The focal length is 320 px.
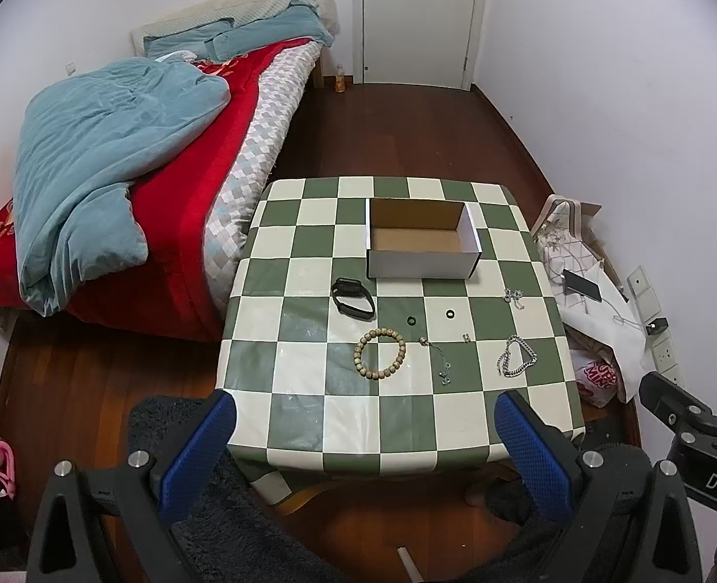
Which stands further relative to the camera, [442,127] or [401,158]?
[442,127]

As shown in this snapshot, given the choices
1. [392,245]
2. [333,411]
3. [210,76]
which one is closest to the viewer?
[333,411]

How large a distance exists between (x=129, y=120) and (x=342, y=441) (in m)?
0.969

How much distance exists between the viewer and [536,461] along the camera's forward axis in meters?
0.072

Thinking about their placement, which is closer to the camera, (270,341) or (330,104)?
(270,341)

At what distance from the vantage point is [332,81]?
2026 millimetres

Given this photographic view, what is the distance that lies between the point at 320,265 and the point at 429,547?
0.744 meters

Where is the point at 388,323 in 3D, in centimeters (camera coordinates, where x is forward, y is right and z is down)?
(47.3, 4.6, 4.9)

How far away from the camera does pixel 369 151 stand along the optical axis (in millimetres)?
1492

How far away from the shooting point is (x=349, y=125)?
165.5cm

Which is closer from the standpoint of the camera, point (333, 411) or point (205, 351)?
point (333, 411)

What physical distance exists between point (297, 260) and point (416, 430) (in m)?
0.341

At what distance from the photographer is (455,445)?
0.370 meters

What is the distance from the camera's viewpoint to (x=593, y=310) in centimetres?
73.0

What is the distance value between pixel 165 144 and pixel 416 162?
3.772ft

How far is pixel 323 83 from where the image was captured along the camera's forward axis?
79.03 inches

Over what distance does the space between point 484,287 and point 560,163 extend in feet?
3.659

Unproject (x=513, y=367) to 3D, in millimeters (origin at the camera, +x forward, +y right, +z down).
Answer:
(428, 237, 115)

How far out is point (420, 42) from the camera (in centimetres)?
173.3

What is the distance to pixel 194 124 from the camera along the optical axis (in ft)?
2.279

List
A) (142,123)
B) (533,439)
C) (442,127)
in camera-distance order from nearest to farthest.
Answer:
(533,439)
(142,123)
(442,127)

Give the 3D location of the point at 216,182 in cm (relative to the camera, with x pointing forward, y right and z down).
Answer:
(61.8, -31.5, -24.4)

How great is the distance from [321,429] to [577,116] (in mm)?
1441
